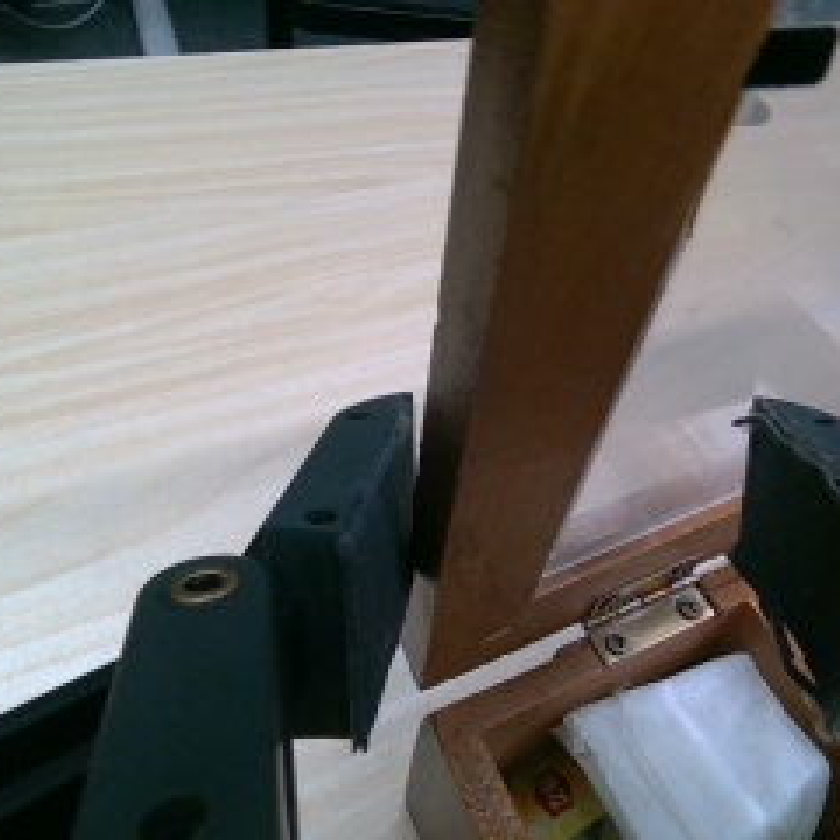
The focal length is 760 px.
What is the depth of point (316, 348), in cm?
23.2
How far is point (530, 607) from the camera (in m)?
0.10
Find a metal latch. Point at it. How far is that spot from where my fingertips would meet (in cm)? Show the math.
Where the fingertips would meet: at (585, 470), depth ~ 11.4 cm
Metal latch: at (638, 617), depth ~ 13.4 cm
Ahead = object depth - fingertip depth = 13.4 - 11.4 = 2.0 cm
Right of the fingertips ~ 1.1 cm
Down from the fingertips ~ 2.7 cm
Distance = sqrt(ahead**2 + right**2 + down**2) = sqrt(2.0**2 + 1.1**2 + 2.7**2) = 3.5 cm
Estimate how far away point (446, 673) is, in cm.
11.4
